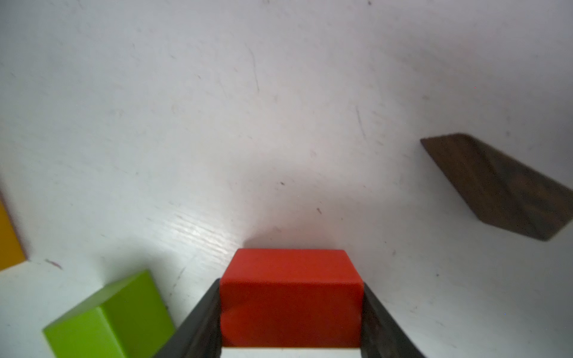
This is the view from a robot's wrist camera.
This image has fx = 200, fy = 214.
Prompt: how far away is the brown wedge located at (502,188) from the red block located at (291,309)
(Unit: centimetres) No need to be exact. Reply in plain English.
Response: Roughly 10 cm.

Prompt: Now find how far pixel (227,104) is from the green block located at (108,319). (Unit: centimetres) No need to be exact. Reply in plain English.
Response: Best guess: 11 cm.

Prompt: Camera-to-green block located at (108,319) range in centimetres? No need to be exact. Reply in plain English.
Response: Around 9 cm.

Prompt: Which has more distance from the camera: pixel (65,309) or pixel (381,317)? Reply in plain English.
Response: That would be pixel (65,309).

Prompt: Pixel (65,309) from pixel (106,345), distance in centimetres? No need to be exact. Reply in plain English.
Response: It's about 5 cm.

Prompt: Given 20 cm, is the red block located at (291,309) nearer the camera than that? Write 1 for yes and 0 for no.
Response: 1

